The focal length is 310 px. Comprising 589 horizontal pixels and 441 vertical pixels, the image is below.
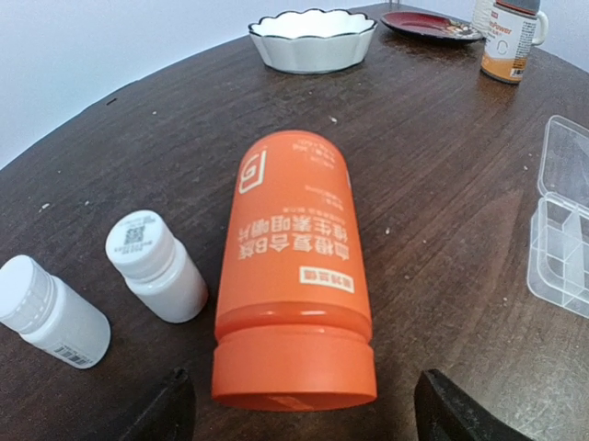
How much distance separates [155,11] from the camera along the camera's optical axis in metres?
0.326

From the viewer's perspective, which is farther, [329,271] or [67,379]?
[67,379]

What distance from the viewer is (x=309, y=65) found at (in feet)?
0.910

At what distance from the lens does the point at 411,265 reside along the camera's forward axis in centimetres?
14.4

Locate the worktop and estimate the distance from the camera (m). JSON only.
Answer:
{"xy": [442, 184], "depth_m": 0.178}

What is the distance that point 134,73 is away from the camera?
0.358 meters

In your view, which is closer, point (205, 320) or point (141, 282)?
point (141, 282)

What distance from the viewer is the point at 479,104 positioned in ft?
0.799

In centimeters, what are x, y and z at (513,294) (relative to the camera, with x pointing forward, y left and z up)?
(12.8, -10.4, -3.2)

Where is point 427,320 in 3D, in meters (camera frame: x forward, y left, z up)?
(0.126, -0.055, -0.040)

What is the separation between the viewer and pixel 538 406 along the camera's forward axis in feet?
0.302

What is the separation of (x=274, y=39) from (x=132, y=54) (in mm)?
237

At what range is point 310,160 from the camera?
0.119m

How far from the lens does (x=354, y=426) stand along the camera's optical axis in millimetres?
101

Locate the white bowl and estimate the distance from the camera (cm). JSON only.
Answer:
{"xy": [313, 37], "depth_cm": 24.6}

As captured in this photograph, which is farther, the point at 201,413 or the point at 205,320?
the point at 205,320

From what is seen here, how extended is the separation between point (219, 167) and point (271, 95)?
0.107 m

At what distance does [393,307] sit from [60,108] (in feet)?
1.487

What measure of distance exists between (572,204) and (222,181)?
0.228 m
